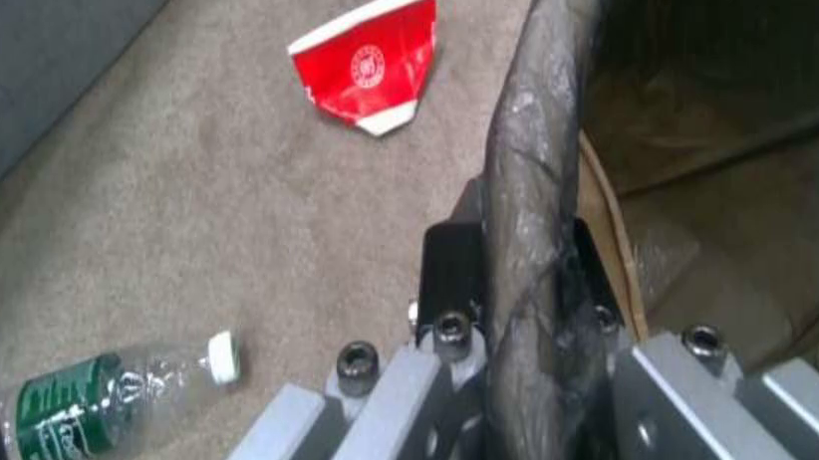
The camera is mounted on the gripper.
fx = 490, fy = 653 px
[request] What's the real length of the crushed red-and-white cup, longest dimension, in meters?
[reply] Around 0.146 m long.
